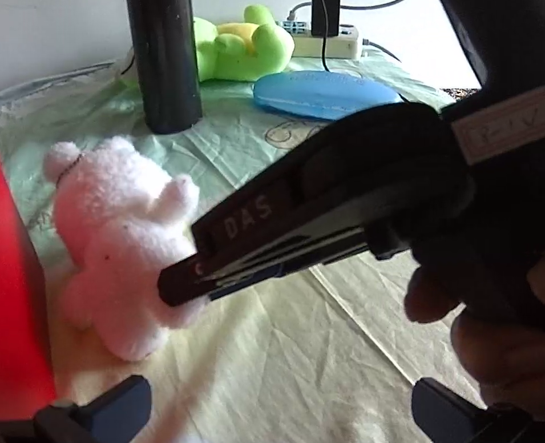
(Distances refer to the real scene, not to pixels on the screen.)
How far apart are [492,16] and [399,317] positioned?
0.603ft

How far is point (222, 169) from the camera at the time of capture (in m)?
0.34

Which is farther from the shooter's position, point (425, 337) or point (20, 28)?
point (20, 28)

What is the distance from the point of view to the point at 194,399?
0.19 metres

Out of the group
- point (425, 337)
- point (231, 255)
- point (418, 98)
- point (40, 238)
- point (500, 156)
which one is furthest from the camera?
point (418, 98)

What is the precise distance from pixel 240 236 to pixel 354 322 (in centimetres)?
14.1

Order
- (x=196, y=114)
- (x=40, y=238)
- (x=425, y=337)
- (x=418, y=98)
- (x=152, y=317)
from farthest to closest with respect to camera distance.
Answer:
(x=418, y=98)
(x=196, y=114)
(x=40, y=238)
(x=425, y=337)
(x=152, y=317)

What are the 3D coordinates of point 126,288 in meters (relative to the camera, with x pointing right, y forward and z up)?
(-0.070, 0.194, -0.031)

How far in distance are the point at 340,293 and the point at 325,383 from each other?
0.202ft

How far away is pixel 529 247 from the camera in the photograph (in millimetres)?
101

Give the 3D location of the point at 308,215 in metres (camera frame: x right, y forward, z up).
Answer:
(0.008, 0.098, 0.001)

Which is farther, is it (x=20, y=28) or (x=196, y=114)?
(x=20, y=28)

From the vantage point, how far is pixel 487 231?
10.5cm

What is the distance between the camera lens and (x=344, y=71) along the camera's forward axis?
0.51 meters

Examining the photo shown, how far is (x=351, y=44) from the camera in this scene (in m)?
0.54

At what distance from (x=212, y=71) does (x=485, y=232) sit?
40.9 cm

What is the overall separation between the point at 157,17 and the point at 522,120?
319 mm

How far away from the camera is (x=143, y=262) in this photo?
0.20 metres

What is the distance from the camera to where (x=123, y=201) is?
0.22 metres

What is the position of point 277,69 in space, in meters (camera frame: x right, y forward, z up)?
(0.004, 0.449, 0.168)

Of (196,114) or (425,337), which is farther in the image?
(196,114)

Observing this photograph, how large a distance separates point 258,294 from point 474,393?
5.33 inches

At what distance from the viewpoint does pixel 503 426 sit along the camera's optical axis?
0.07 meters
